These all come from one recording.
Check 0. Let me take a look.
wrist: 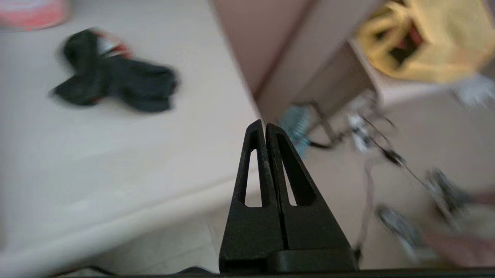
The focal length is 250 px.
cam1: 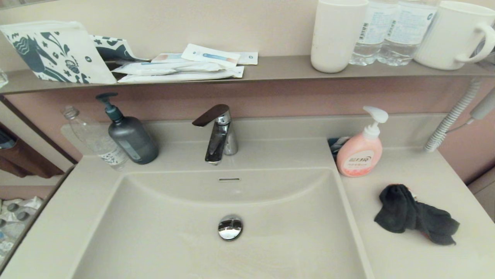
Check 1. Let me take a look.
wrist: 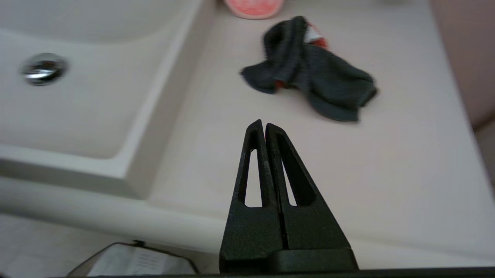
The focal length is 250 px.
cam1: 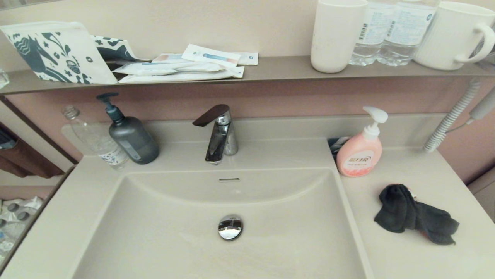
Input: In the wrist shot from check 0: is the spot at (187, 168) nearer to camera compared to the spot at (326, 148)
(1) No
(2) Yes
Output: 2
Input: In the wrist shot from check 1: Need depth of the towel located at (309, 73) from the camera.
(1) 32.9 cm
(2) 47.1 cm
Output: 1
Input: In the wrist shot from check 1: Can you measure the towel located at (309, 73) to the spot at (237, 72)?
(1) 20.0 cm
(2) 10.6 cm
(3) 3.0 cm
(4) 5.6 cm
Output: 2
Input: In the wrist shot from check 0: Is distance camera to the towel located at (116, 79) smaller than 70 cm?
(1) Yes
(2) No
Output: 1
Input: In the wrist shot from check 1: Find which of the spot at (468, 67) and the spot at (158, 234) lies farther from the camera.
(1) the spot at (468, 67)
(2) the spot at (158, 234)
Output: 1
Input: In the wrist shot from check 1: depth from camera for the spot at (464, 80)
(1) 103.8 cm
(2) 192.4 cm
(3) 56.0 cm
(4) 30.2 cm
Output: 3
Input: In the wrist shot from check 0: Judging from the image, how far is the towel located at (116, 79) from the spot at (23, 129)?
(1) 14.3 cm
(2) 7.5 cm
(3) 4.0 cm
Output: 1
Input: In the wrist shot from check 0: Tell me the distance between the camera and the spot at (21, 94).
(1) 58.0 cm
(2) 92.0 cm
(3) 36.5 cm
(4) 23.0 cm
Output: 3
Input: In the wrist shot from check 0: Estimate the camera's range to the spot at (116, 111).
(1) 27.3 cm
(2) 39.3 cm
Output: 2
